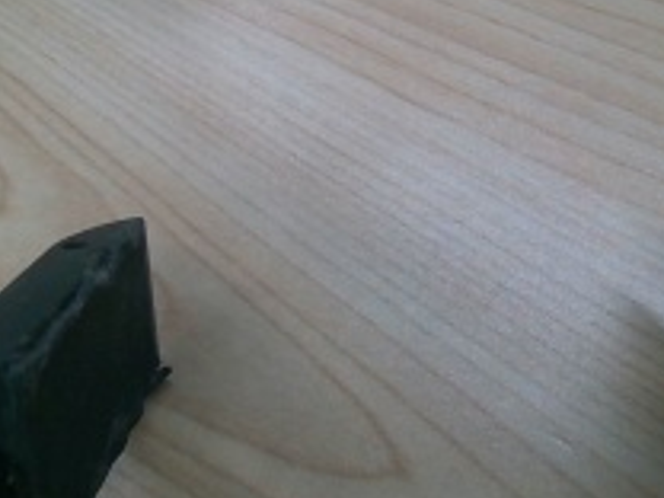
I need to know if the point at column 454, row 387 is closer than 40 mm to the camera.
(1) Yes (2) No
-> 2
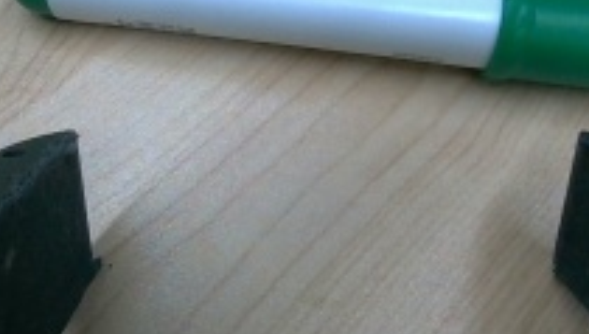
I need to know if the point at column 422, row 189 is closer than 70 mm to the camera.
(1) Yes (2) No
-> 2
